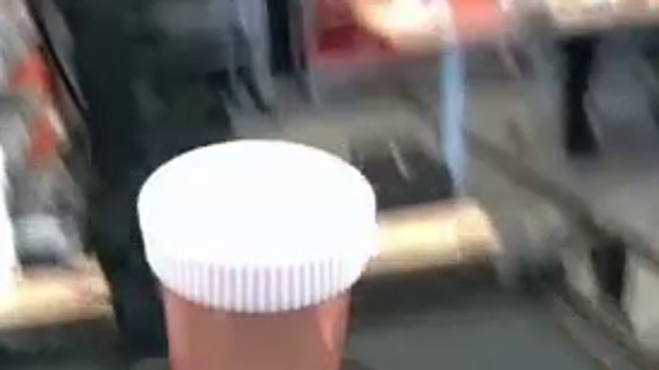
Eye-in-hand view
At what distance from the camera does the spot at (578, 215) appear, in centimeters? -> The depth is 297.8 centimeters.
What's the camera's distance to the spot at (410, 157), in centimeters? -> Close to 310.0 centimeters.
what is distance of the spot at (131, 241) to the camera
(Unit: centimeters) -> Its depth is about 62.5 centimeters.
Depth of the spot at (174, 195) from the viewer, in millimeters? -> Close to 87 millimeters.
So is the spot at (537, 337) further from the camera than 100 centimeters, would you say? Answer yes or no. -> No
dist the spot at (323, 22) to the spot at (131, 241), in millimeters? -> Close to 3938 millimeters.
